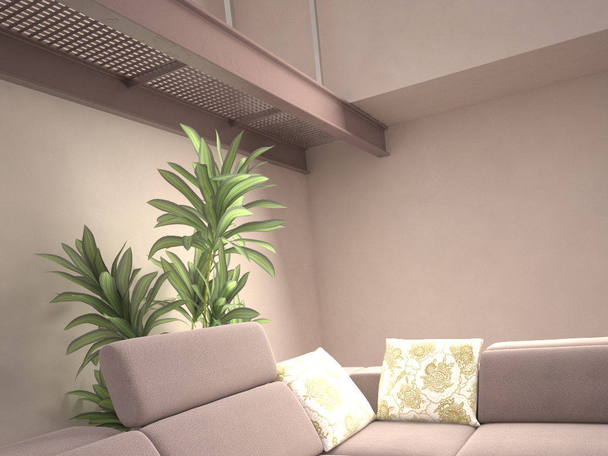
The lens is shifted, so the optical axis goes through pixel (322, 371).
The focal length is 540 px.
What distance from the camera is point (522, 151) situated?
3.66 meters

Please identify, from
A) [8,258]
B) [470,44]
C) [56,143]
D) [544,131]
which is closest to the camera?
[8,258]

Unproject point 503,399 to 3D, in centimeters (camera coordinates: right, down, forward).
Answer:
(80, 12, 239)

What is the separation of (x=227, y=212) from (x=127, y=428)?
3.56 ft

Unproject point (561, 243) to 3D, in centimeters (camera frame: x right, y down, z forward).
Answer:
(162, -87, 365)

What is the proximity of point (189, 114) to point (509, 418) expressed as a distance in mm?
2498

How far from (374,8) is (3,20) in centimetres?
214

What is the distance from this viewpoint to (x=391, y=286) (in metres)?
4.26

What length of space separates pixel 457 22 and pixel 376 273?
1746mm

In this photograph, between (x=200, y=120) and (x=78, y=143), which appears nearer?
(x=78, y=143)

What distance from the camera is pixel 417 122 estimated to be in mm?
3955

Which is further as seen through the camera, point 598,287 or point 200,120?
point 598,287

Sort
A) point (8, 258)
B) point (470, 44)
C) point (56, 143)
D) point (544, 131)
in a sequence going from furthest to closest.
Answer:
point (544, 131)
point (470, 44)
point (56, 143)
point (8, 258)

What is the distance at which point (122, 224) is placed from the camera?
8.98 feet

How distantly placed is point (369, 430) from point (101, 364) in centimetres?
125

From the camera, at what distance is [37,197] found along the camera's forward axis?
2.33 meters

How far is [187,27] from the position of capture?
2164 mm

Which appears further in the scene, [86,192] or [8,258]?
[86,192]

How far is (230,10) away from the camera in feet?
7.93

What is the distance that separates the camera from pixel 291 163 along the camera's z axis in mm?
4210

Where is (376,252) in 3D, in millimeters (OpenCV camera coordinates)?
(432, -949, 4265)

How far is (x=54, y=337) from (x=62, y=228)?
0.50 meters

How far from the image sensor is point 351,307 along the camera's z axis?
4.45m
